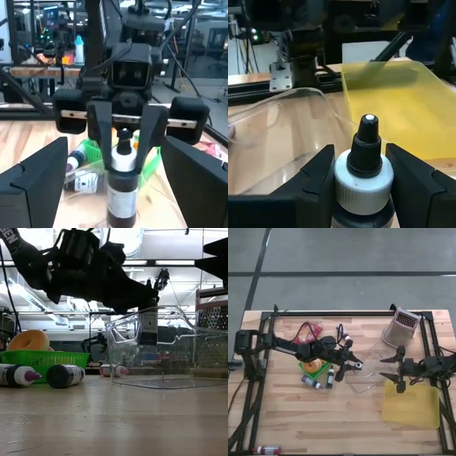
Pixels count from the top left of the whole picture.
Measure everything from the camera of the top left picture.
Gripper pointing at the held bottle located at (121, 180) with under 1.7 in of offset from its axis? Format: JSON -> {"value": false}
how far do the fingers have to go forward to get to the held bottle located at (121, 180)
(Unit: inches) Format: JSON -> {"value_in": 2.7}
